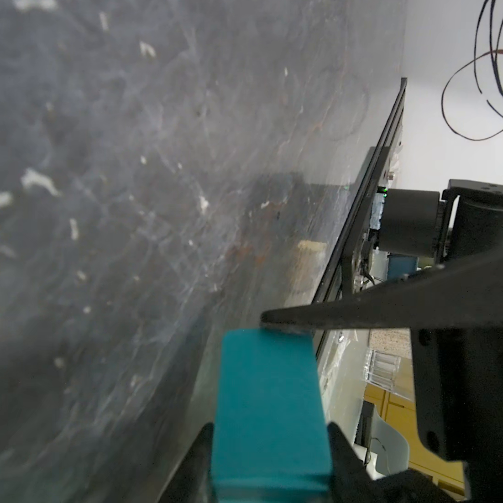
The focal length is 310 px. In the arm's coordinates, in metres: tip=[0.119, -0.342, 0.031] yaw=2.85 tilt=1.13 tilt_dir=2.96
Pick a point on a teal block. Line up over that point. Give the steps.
Teal block: at (270, 411)
Where the gripper would land: (205, 408)
Gap right in the image ≈ -0.006 m (measured in the arm's xy plane; from this camera angle, the point appears right of the landing spot)
Gap up in the image ≈ 0.017 m
Image right, in the arm's axes = (cos(yaw), sin(yaw)) = (cos(2.85), sin(2.85)) = (-0.958, 0.287)
Image up, in the arm's axes = (-sin(yaw), cos(yaw)) = (-0.287, -0.958)
Move = gap right × image right + gap up × image up = -0.006 × (-0.958, 0.287) + 0.017 × (-0.287, -0.958) = (0.001, -0.018) m
New position = tip + move = (0.119, -0.342) + (0.001, -0.018) = (0.120, -0.360) m
Distance to move = √(0.001² + (-0.018)²) = 0.018 m
Already lined up (within 0.02 m)? 0.018 < 0.02, so yes
